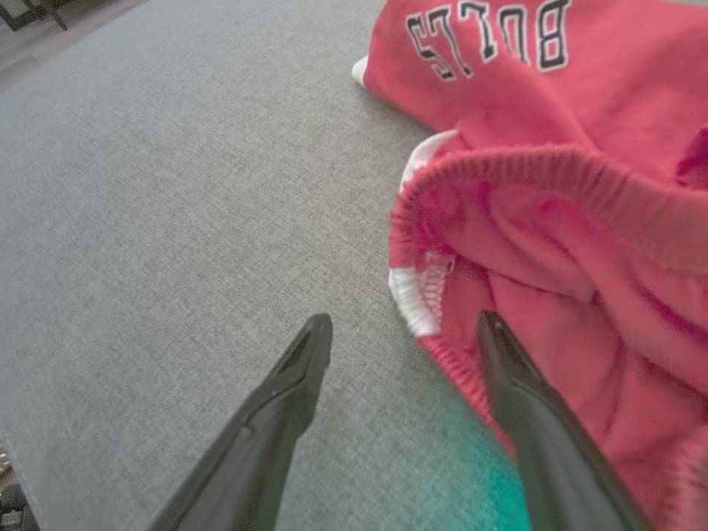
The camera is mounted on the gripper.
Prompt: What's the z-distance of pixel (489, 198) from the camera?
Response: around 0.096 m

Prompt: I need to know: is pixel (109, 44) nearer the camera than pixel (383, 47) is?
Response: no

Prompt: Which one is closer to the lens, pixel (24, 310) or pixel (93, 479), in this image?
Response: pixel (93, 479)

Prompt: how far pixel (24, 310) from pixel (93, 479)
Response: around 0.102 m

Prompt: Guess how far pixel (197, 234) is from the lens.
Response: around 0.172 m

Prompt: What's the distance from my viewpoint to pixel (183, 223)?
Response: around 0.179 m

